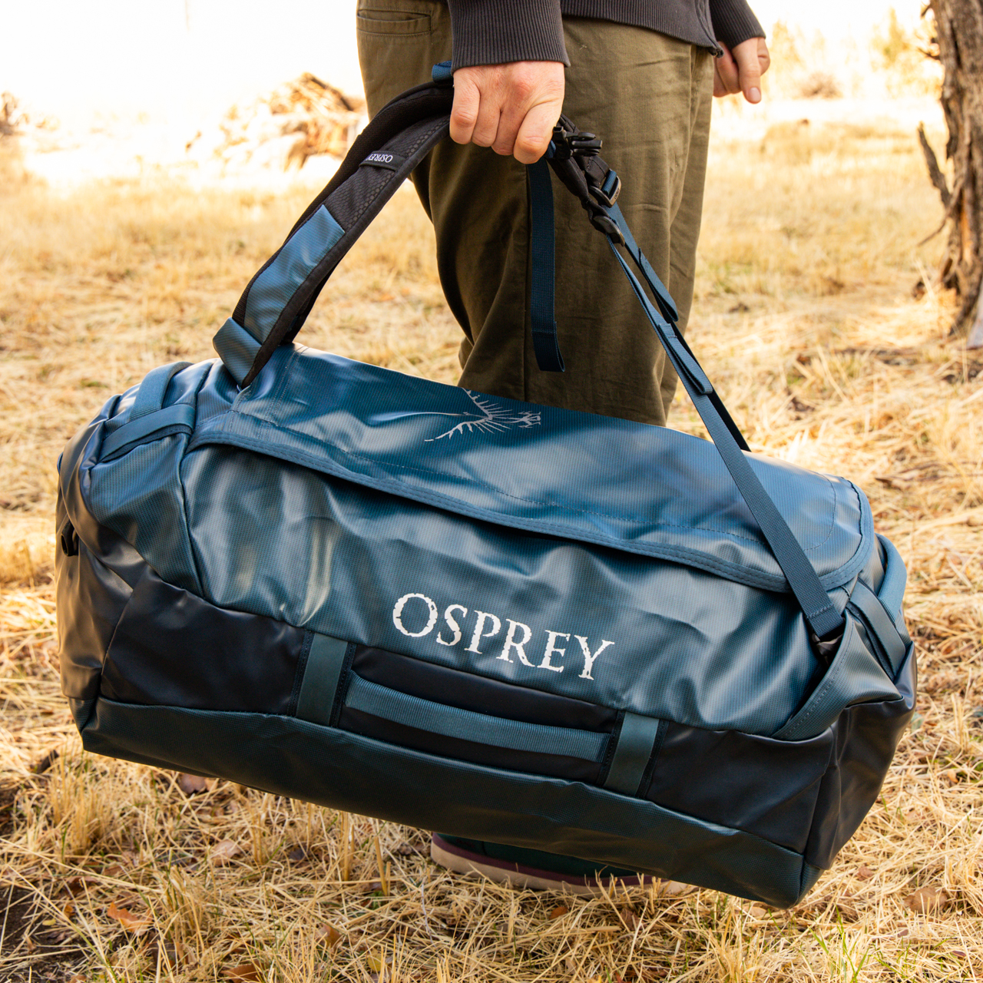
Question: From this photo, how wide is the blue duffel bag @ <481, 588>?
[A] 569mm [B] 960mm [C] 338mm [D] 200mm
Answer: [A] 569mm

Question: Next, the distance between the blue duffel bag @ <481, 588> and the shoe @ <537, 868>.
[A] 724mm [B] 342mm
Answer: [B] 342mm

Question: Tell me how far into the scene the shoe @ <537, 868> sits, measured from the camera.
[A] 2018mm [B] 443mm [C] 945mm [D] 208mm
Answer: [C] 945mm

